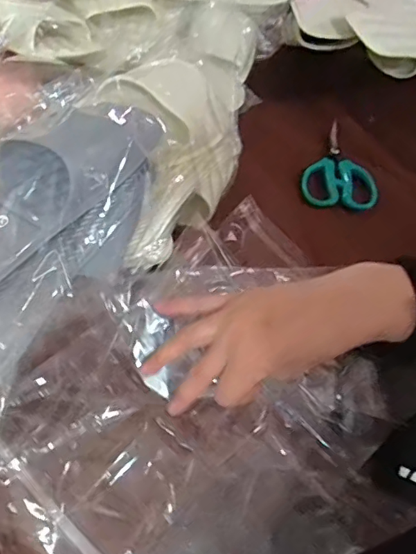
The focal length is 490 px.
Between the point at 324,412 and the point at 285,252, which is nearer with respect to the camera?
the point at 324,412

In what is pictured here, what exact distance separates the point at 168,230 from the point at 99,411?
0.18 metres

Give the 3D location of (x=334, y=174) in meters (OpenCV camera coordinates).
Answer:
(0.144, -0.117, 0.631)

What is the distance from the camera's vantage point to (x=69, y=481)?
0.35 meters

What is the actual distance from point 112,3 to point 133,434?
47.1 cm

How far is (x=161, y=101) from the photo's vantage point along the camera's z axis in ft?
1.64

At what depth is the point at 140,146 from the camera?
0.42 metres

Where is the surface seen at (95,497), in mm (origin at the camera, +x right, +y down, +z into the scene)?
(-85, 168, 349)

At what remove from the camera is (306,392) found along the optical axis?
1.311 feet

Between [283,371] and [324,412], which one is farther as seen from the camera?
[324,412]

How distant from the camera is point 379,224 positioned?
59.6 cm

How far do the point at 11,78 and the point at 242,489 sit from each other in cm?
43.4

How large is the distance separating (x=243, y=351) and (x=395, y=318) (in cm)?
9.9

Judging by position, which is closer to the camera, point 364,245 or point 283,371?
point 283,371

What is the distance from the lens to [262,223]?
20.45 inches

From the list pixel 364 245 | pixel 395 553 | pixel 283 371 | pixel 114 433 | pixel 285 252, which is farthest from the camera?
pixel 395 553

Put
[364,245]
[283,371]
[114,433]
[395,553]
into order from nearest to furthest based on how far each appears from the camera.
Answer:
[283,371] → [114,433] → [364,245] → [395,553]

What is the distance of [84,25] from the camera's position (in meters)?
0.56

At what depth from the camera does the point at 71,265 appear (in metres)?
0.37

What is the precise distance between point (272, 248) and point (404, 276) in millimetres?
177

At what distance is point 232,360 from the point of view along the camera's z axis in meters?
0.35

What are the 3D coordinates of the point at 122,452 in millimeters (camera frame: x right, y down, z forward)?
(-68, 140, 370)

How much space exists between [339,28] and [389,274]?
0.48 m
